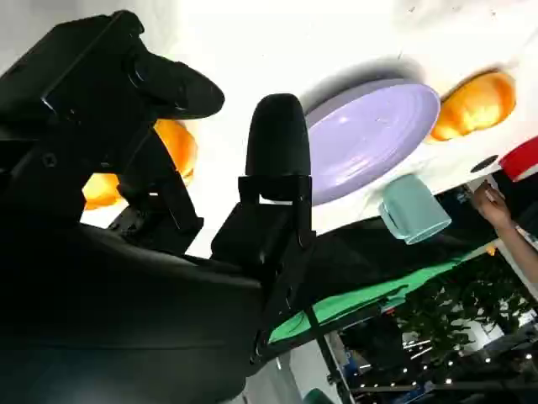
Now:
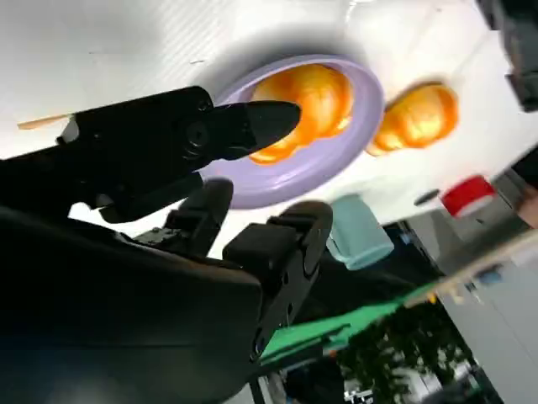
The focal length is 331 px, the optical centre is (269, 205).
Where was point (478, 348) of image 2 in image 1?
out of view
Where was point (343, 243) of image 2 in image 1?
[401, 220]
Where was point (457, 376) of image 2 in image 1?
[522, 325]
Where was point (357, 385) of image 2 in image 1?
[415, 336]
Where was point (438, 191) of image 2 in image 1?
[496, 156]
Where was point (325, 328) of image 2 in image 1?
[383, 290]
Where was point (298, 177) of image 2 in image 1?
[358, 171]
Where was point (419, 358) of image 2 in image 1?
[480, 308]
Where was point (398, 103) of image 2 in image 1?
[453, 96]
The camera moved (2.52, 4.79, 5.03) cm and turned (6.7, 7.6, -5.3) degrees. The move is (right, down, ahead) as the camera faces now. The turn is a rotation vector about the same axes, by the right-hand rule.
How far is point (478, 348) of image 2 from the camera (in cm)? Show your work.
In image 1: out of view, so can't triangulate
Depth by eye ≈ 196.2 cm
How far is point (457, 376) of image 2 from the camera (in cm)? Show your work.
In image 1: (522, 325)
Lens distortion: small
With the camera's turn undone = (522, 325) rotated by (-6.7, -7.6, 5.3) degrees = (456, 379)
Shift in y = 379 - 376 = 3 px, too small to triangulate
Depth by eye ≈ 318.5 cm
